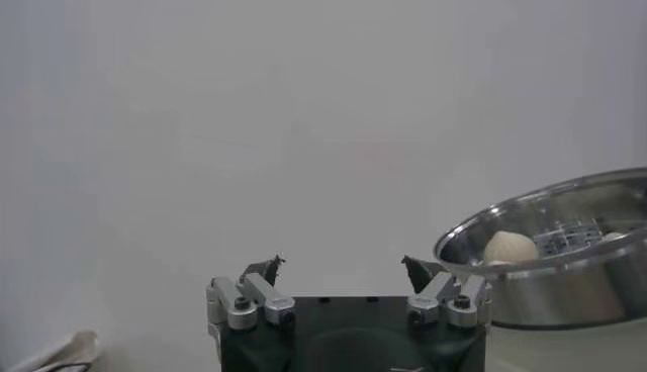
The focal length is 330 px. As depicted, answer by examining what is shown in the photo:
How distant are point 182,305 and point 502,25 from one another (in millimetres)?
937

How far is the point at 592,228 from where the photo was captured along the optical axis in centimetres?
48.3

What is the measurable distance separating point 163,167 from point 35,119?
0.257 metres

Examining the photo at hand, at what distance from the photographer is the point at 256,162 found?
0.692 meters

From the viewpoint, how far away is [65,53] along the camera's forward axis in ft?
2.124

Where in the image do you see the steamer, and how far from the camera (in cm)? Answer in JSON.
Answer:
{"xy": [566, 243], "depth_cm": 49.0}

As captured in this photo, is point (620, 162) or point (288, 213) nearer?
point (288, 213)

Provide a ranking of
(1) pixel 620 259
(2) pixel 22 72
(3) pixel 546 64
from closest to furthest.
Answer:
(1) pixel 620 259 → (2) pixel 22 72 → (3) pixel 546 64

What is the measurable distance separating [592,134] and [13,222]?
1.268m

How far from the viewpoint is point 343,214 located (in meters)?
0.712

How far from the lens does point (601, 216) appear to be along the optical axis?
0.478 m

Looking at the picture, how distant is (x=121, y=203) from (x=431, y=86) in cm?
69.7

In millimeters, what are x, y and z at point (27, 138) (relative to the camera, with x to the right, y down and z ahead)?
(-583, -95, 645)

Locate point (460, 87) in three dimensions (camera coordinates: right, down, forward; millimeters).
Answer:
(304, -225, 745)

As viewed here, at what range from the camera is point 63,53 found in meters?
0.647

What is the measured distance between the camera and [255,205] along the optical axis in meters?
0.692

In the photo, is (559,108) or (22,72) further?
(559,108)

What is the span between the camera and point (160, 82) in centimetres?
66.8
